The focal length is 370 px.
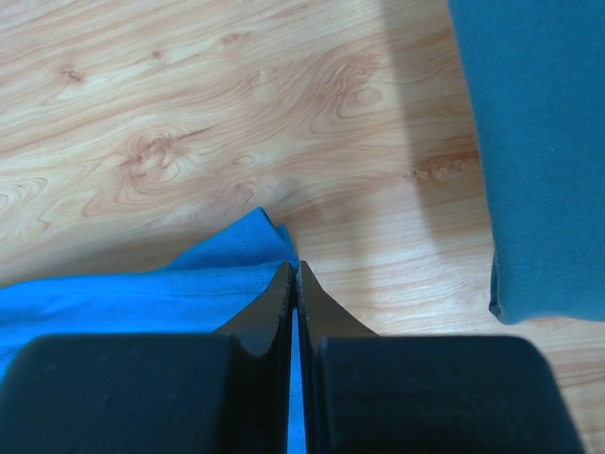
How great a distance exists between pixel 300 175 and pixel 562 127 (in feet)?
0.41

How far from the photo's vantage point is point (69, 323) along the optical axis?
22.5 centimetres

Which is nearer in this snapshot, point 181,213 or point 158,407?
point 158,407

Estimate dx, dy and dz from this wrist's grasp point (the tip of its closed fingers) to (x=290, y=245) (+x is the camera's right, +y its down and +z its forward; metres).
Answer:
(-0.003, -0.010, 0.047)

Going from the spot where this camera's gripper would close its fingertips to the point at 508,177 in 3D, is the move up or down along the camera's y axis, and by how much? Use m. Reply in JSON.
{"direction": "up", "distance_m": 0.034}

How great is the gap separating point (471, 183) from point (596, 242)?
9.1 cm

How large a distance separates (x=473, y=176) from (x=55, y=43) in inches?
9.88

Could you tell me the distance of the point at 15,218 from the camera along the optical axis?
234mm

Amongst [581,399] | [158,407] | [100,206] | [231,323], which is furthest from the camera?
[100,206]

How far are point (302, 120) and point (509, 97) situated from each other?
0.11 metres

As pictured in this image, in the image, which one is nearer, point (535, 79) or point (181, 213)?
point (535, 79)

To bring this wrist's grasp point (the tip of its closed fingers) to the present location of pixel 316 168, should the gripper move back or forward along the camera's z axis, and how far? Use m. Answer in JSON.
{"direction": "forward", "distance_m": 0.048}

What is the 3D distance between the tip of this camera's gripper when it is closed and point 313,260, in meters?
0.05

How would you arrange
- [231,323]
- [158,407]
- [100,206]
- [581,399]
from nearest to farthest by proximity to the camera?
[158,407] → [231,323] → [581,399] → [100,206]

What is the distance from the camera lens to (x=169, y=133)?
0.21 m

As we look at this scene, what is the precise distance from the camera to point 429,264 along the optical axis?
0.19 meters

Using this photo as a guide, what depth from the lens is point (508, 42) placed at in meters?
0.10

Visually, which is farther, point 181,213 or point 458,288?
point 181,213

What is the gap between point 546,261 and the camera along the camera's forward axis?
0.10m

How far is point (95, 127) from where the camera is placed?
218 millimetres

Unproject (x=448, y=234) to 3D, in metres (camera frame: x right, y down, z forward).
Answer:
(0.078, 0.005, 0.189)

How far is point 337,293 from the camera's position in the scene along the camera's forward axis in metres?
0.20

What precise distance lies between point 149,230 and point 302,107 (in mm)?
114

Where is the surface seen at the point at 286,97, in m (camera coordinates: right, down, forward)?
(-0.006, -0.068, 0.196)

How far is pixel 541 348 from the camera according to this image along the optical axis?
186 millimetres

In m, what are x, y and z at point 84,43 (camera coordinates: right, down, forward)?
(-0.126, -0.107, 0.214)

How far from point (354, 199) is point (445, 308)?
0.248 ft
